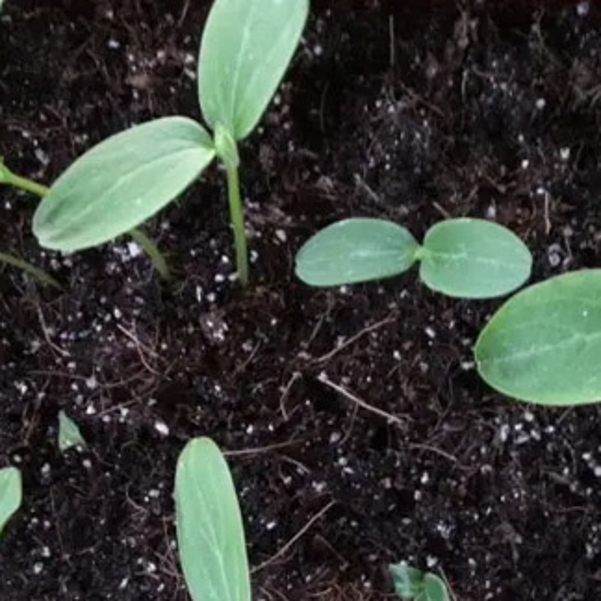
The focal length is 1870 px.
Estimate the distance that separates the green leaf @ 577,338 and the stem @ 134,232. Answer in inches.
4.1 inches

The stem @ 134,232 is how far from the camera? Answer in inches.
15.8 inches

Can you tell how far the green leaf @ 577,338 is from the camera? Answer in inches.
14.1 inches

